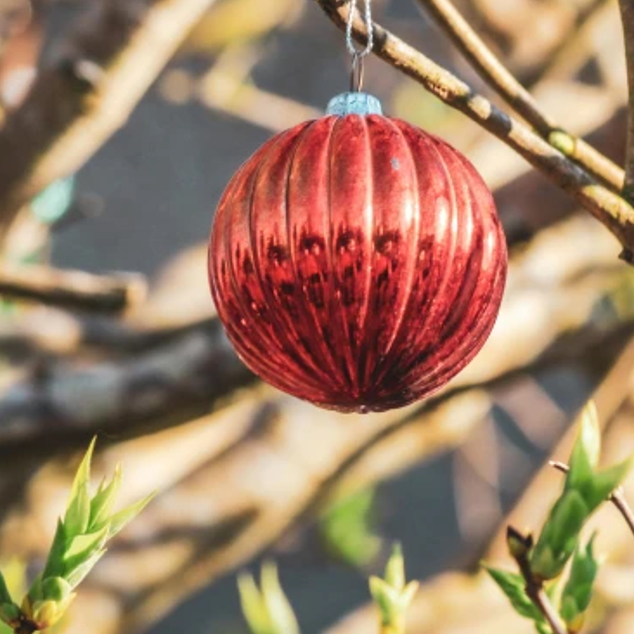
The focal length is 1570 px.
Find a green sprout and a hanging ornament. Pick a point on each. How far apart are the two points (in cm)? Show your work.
Green sprout: at (563, 537), depth ≈ 26.6 cm
Hanging ornament: at (355, 257), depth ≈ 28.0 cm
Difference across the image ≈ 5.9 cm
Depth difference = 28.0 − 26.6 = 1.4 cm
Total distance = √(difference across the image² + depth difference²) = √(5.9² + 1.4²) = 6.1 cm
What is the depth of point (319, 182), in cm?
28.4
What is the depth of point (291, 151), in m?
0.291
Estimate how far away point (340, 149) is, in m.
0.288
